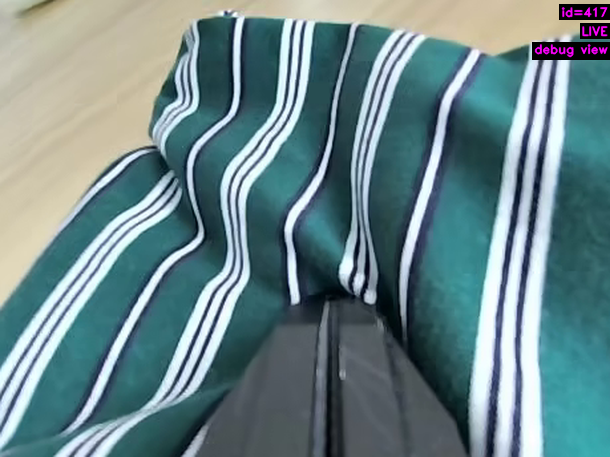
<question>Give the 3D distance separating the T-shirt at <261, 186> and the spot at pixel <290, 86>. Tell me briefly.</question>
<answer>3.4cm or so.</answer>
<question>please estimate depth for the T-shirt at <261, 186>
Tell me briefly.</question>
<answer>Roughly 11.6cm.</answer>
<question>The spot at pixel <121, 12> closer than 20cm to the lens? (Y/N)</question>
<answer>N</answer>
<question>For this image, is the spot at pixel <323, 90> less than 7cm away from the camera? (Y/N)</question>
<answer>N</answer>
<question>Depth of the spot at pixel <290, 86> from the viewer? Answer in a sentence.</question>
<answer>The depth is 12.8cm.</answer>
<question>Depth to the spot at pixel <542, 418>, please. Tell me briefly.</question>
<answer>Somewhere near 6.9cm.</answer>
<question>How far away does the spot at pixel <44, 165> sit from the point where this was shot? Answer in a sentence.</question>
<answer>Its depth is about 21.2cm.</answer>
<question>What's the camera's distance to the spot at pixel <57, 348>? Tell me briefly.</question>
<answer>Around 11.2cm.</answer>
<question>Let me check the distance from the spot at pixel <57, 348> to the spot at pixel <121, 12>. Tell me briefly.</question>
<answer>roughly 31.6cm</answer>
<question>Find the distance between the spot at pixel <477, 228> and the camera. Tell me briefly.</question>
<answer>Somewhere near 8.1cm.</answer>
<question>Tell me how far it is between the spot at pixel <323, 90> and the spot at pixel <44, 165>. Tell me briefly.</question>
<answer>Straight line: 16.8cm.</answer>
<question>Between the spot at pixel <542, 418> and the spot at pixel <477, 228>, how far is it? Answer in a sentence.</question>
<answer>I get 3.7cm.</answer>
